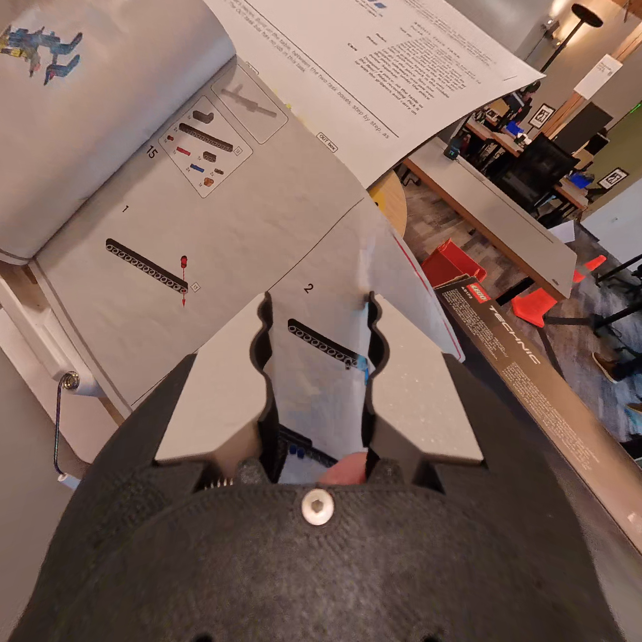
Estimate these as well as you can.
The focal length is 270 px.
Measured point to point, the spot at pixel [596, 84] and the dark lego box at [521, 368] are 254.6 in apart.
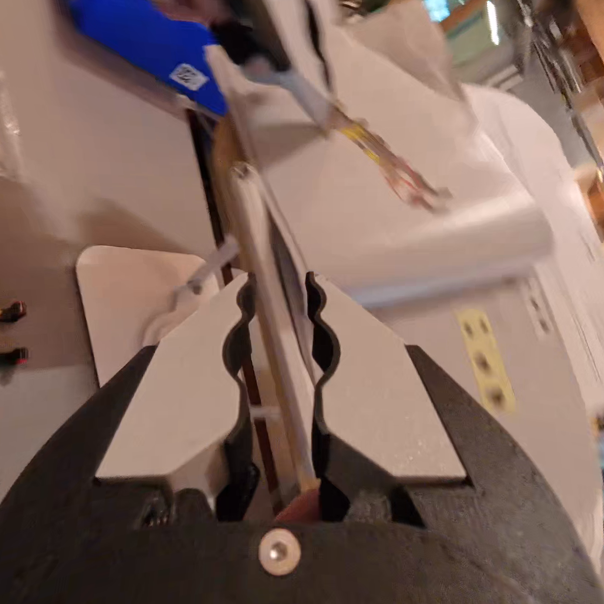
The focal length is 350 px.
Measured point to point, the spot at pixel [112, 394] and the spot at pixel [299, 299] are 6.3 in apart.
